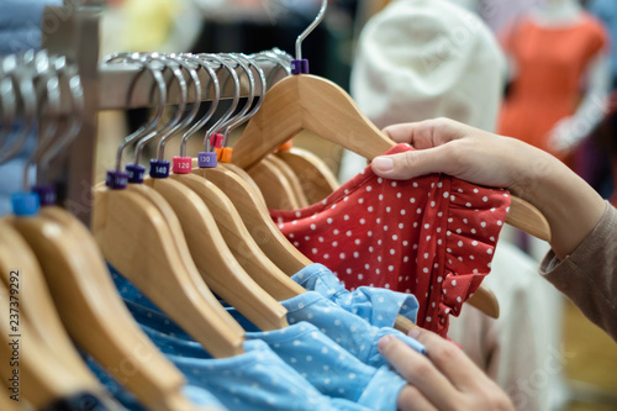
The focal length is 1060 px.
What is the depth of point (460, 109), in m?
1.274
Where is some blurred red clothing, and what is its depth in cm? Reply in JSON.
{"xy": [547, 75], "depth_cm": 240.7}
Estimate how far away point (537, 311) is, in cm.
132.4
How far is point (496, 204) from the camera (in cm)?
89.0
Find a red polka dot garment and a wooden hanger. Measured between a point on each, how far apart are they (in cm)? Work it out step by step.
Red polka dot garment: at (404, 236), depth ≈ 92.1 cm
Wooden hanger: at (337, 128), depth ≈ 92.4 cm
Difference in the image plane ≈ 11.0 cm
Depth difference = 92.4 − 92.1 = 0.3 cm
Total distance = √(difference in the image plane² + depth difference²) = √(11.0² + 0.3²) = 11.0 cm
